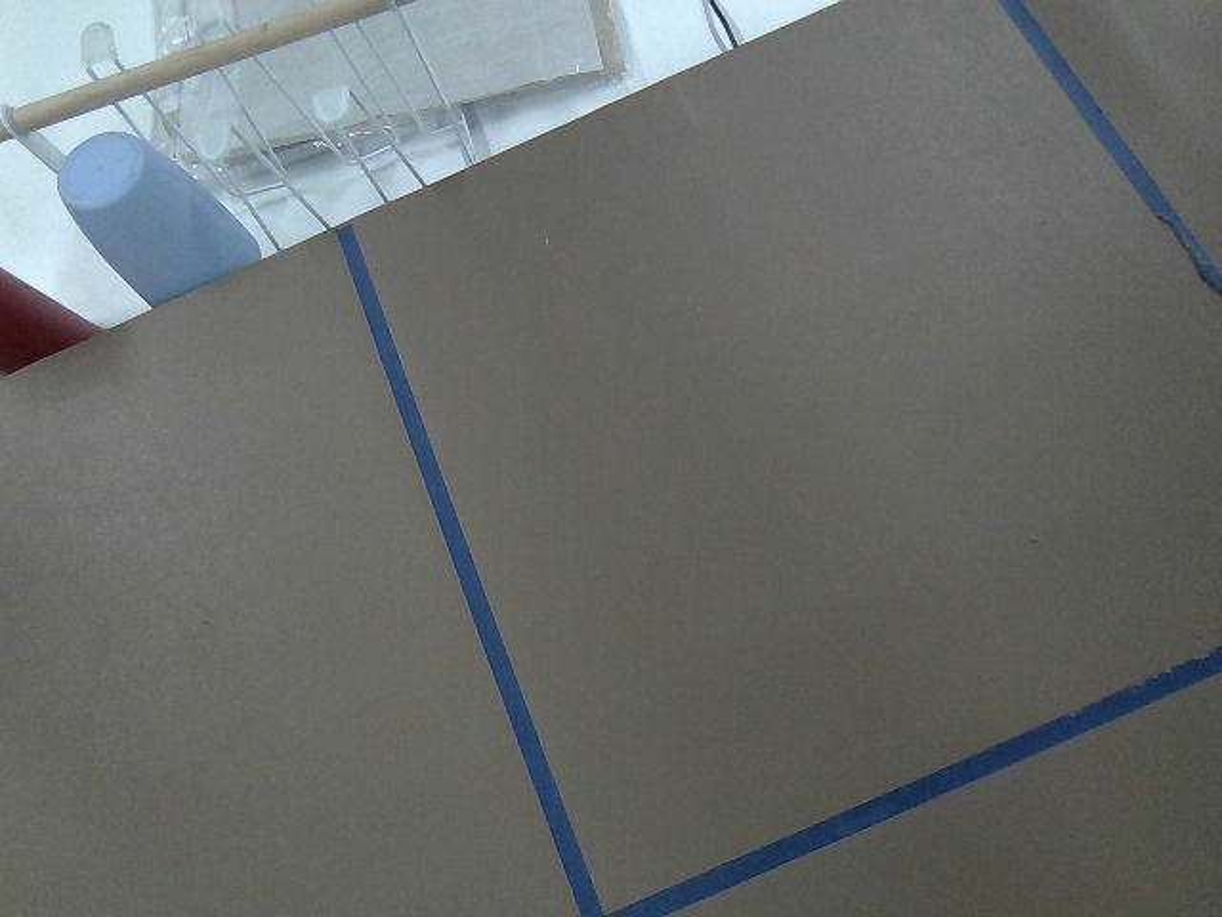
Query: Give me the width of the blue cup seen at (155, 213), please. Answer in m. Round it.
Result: 0.07
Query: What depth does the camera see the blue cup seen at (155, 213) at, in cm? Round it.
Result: 49
